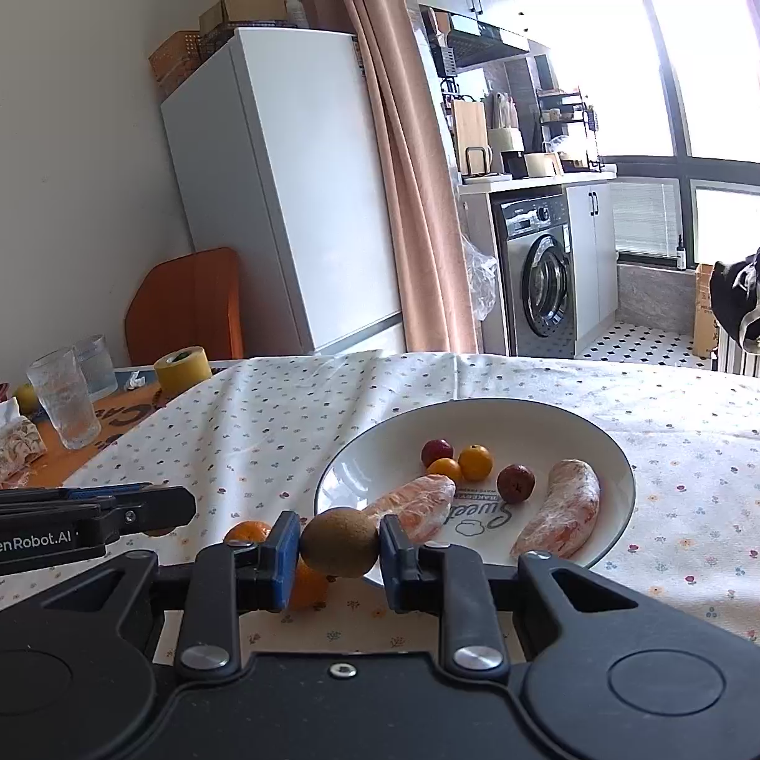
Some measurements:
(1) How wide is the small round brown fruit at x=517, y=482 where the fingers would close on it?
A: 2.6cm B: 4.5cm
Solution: A
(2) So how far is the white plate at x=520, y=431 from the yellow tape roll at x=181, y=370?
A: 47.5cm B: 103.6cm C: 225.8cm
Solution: A
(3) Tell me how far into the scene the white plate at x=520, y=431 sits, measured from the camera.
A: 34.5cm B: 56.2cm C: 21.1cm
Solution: A
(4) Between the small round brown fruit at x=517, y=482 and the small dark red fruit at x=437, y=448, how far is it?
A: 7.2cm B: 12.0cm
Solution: A
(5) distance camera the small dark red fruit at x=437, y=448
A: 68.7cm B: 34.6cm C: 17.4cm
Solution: B
